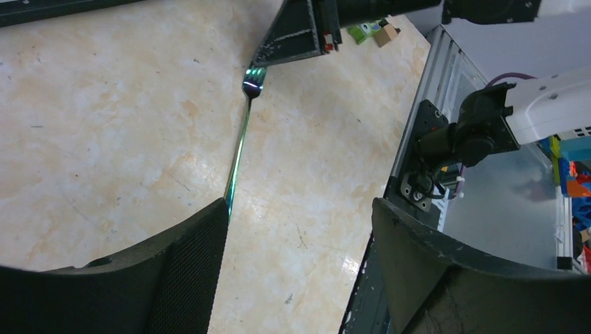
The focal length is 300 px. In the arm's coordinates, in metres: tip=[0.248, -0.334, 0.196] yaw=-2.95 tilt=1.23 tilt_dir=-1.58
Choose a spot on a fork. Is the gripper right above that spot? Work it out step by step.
Fork: at (255, 74)
Where the gripper would land: (210, 234)
Offset right in the picture ≈ 0.030 m
Offset up in the picture ≈ 0.185 m
Picture right, in the arm's axes = (cos(yaw), sin(yaw)) = (cos(-2.95), sin(-2.95)) = (-0.982, -0.190)
Picture up, in the arm's axes = (-sin(yaw), cos(yaw)) = (0.190, -0.982)
Move = offset right × picture right + offset up × picture up = 0.030 × (-0.982, -0.190) + 0.185 × (0.190, -0.982) = (0.006, -0.187) m
New position = tip + move = (0.248, -0.334) + (0.006, -0.187) = (0.254, -0.521) m
Distance to move = √(0.006² + (-0.187)²) = 0.187 m
Lined up (within 0.02 m)? 0.187 ≥ 0.02, so no
